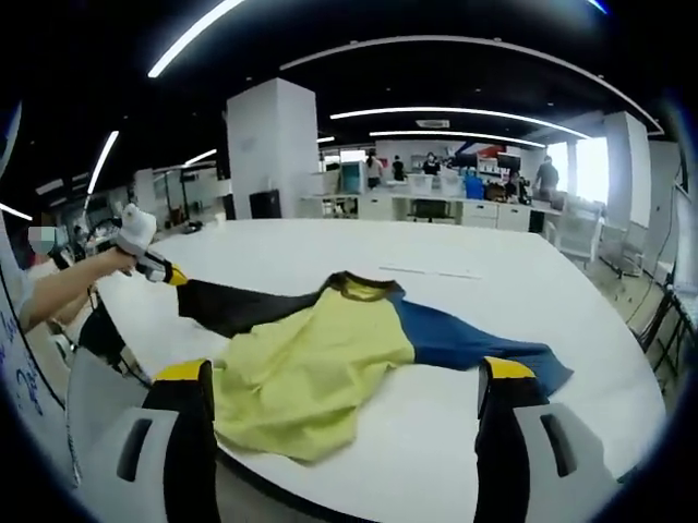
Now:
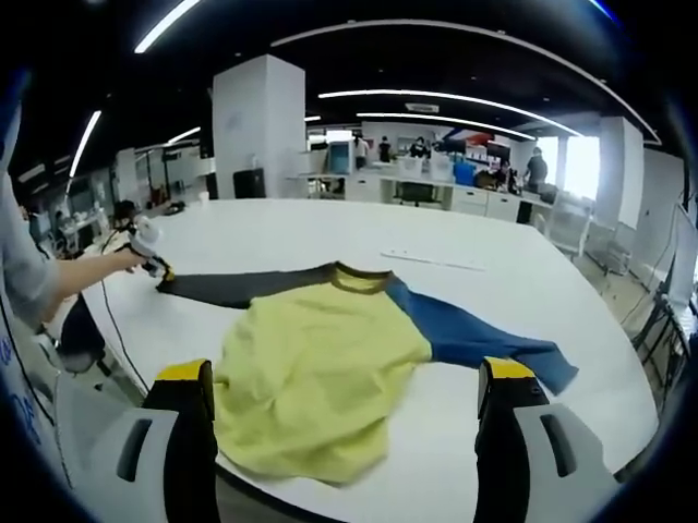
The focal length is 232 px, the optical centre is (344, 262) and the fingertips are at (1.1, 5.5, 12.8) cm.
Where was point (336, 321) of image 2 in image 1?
[335, 324]
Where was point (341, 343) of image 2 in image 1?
[333, 343]
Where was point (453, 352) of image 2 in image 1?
[436, 355]
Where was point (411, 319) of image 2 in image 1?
[401, 325]
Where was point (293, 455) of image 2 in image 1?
[271, 432]
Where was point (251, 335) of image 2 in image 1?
[253, 332]
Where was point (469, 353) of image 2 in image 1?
[453, 356]
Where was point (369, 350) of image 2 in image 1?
[358, 349]
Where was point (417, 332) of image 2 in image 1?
[404, 337]
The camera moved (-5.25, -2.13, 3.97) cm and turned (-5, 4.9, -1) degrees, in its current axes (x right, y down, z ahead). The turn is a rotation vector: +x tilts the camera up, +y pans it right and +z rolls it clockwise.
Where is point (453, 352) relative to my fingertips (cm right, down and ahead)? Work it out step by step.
Same point in image 1: (436, 355)
Lens distortion: too large to triangulate
Depth ~ 29.2 cm
Right of the camera ~ 15.8 cm
Down from the camera ~ 13.2 cm
Offset = (right, down, depth) - fingertips = (15.8, 13.2, 29.2) - (1.1, 5.5, 12.8) = (14.7, 7.7, 16.4) cm
Between the fingers? no
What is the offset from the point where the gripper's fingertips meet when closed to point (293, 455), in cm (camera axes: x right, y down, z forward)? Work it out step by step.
Same point in image 1: (271, 432)
Lens distortion: too large to triangulate
Depth ~ 16.3 cm
Right of the camera ~ -5.0 cm
Down from the camera ~ 19.1 cm
Offset = (right, down, depth) - fingertips = (-5.0, 19.1, 16.3) - (1.1, 5.5, 12.8) = (-6.1, 13.6, 3.5) cm
Between the fingers? no
